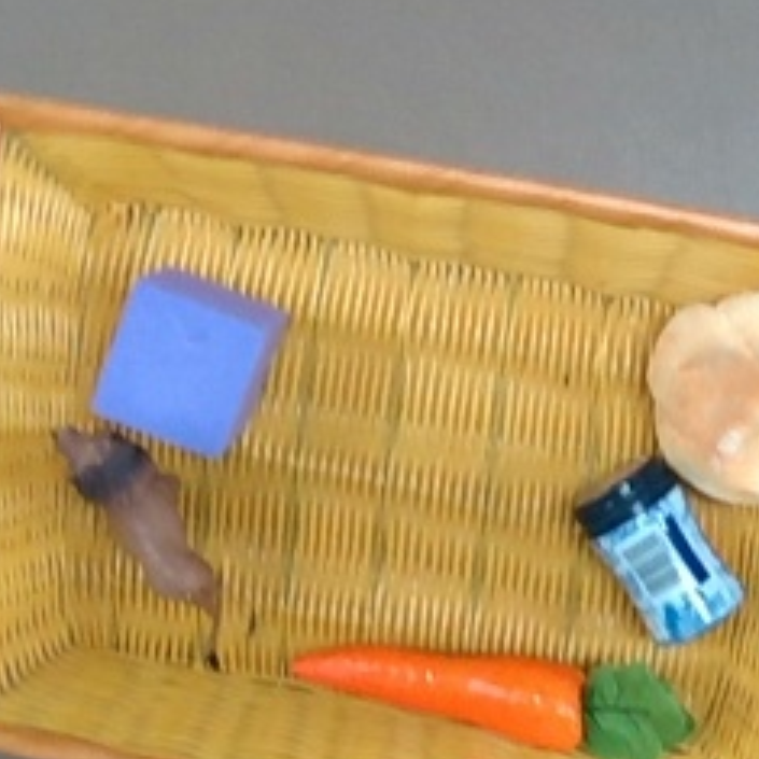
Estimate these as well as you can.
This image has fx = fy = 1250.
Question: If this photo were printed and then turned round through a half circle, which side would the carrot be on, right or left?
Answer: left

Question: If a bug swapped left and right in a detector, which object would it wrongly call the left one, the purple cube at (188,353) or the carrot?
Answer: the carrot

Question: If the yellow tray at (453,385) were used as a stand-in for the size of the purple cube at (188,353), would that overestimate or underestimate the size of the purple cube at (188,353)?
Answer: overestimate

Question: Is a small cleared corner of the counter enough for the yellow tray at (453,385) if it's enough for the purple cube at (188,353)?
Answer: no

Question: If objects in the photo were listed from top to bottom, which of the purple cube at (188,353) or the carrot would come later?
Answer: the carrot

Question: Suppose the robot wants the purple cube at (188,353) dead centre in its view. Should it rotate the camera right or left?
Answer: left

